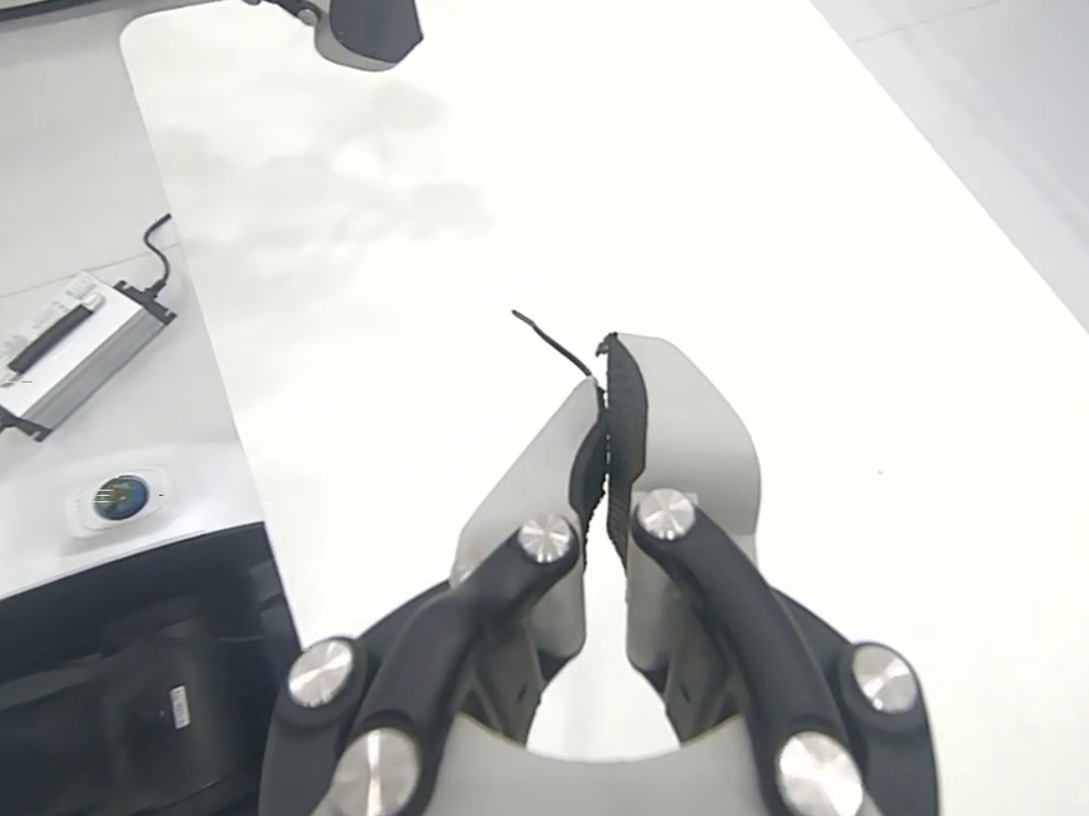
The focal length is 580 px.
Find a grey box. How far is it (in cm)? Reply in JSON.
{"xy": [64, 358], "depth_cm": 95.7}
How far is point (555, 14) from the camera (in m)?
0.50
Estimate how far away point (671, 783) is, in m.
0.06
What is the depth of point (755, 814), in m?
0.06
